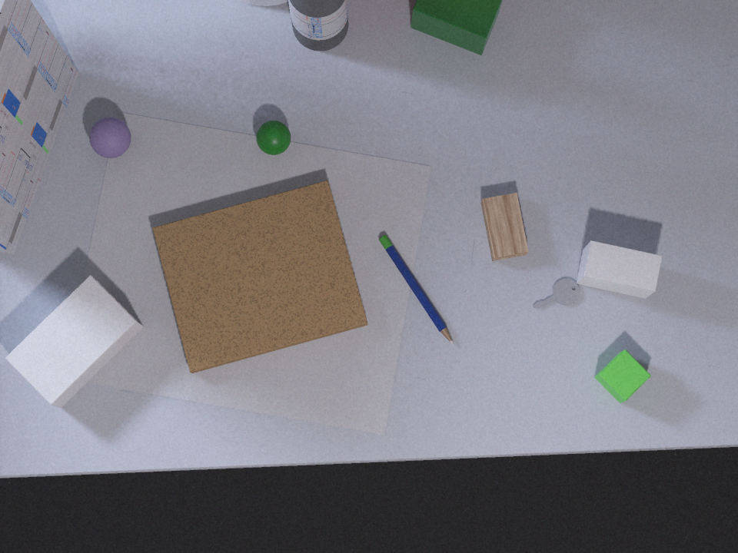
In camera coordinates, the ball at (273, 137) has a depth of 1.6 meters.
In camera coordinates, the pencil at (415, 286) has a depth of 1.6 meters.
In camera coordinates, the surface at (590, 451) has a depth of 1.6 meters.
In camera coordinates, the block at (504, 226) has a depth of 1.6 meters.
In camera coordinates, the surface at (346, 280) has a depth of 1.6 meters.
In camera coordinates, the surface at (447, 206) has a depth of 1.6 meters.
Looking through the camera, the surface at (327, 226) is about 1.6 meters away.
